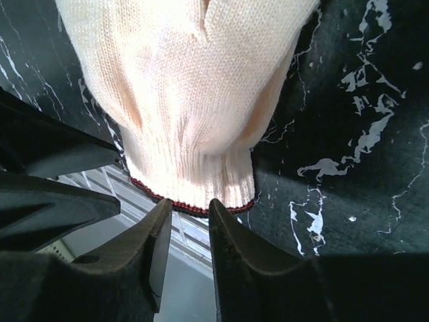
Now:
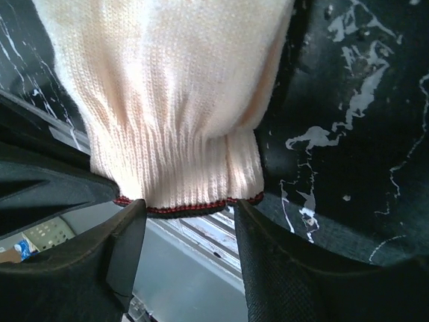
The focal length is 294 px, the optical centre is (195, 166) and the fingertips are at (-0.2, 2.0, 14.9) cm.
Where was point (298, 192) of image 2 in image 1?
[306, 212]
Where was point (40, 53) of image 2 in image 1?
[44, 75]
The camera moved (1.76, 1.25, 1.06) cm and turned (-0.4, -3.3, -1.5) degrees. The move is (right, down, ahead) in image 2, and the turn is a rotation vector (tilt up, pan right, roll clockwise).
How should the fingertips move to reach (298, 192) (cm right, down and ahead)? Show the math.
Match in image 1: (306, 212)
Lens distortion: small
With the camera's turn undone = (306, 212) rotated by (0.4, 3.3, 1.5) degrees = (324, 214)
Parallax in x = 324 - 298 = 26 px
Pixels from centre = 324 - 195 = 129 px
Depth = (focal length * move right - pixels from centre * move ahead) / parallax = (294 * 1.76 - 129 * 1.06) / 26 = (517.44 - 136.74) / 26 = 380.7 / 26 = 14.6 cm
Right of the camera = (x - centre x) * depth / focal length = (298 - 195) * 14.6 / 294 = 5.1 cm
Down from the camera = (y - centre y) * depth / focal length = (192 - 166) * 14.6 / 294 = 1.3 cm
Offset = (right, down, depth) - fingertips = (5.1, 1.3, 14.6) - (-0.2, 2.0, 14.9) = (5.3, -0.7, -0.3) cm
Would the fingertips close on that exact spot? no
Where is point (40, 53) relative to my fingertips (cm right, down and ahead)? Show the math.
Match in image 1: (44, 75)
Lens distortion: small
With the camera's turn undone = (44, 75) rotated by (0.4, 3.3, 1.5) degrees = (67, 72)
Parallax in x = 67 - 40 = 27 px
Pixels from centre = 67 - 195 = -128 px
Depth = (focal length * move right - pixels from centre * move ahead) / parallax = (294 * 1.76 - (-128) * 1.06) / 27 = (517.44 - (-135.68)) / 27 = 653.12 / 27 = 24.2 cm
Right of the camera ≈ -12.9 cm
Down from the camera ≈ -9.5 cm
Offset = (right, down, depth) - fingertips = (-12.9, -9.5, 24.2) - (-0.2, 2.0, 14.9) = (-12.7, -11.5, 9.3) cm
Would the fingertips close on that exact spot? no
